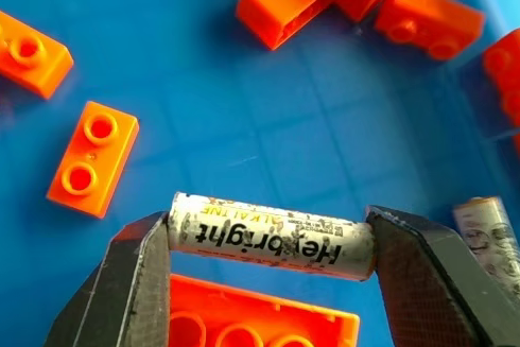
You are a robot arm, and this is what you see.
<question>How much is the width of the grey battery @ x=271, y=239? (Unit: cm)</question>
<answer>Maybe 1.4 centimeters.</answer>
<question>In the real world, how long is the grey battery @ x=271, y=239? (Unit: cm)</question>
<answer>Best guess, 4.9 centimeters.</answer>
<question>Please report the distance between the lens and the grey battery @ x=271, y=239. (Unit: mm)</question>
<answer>It's roughly 99 millimeters from the lens.</answer>
